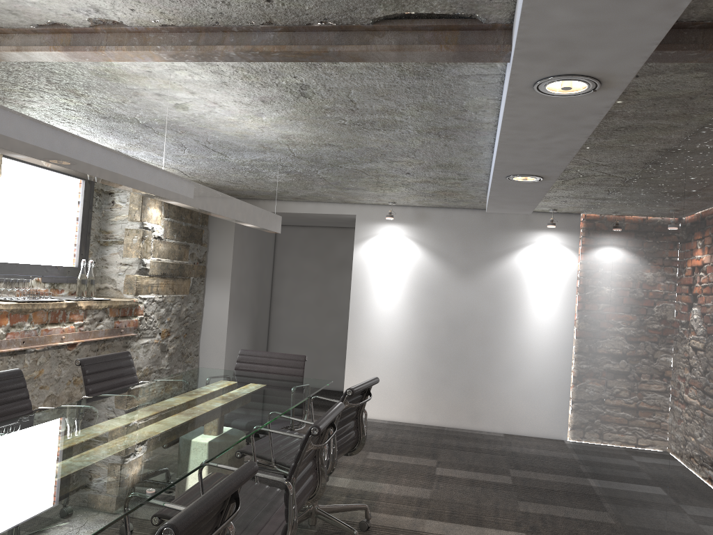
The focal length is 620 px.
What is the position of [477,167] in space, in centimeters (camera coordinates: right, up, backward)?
(79, 65, -405)

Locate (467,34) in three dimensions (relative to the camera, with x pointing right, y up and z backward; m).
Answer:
(0.34, 0.72, -1.91)

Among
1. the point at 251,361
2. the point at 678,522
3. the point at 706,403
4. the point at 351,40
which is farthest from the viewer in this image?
the point at 251,361

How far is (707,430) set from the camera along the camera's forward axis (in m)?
2.49

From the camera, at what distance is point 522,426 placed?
590 cm

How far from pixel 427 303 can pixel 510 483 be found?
2.13m

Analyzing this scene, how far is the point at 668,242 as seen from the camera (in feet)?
10.4

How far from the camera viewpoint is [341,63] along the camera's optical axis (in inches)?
90.5

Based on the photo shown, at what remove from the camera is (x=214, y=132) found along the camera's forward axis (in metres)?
3.58

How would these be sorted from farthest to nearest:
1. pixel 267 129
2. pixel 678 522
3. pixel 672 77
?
pixel 267 129 > pixel 678 522 > pixel 672 77

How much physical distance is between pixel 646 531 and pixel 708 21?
2581 mm

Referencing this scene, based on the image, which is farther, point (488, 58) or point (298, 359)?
point (298, 359)

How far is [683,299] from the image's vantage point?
288 cm

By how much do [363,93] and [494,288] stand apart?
12.2 ft

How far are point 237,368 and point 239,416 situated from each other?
1.43 metres

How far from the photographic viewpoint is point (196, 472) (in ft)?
10.1

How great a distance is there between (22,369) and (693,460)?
3.79 meters

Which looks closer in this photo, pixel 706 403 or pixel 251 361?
pixel 706 403

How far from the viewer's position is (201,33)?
2.08 m

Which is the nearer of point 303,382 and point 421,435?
point 303,382

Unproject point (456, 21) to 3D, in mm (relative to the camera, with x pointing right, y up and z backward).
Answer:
(306, 752, -1892)

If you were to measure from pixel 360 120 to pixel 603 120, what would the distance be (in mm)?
1137

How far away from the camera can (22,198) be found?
4.38 metres
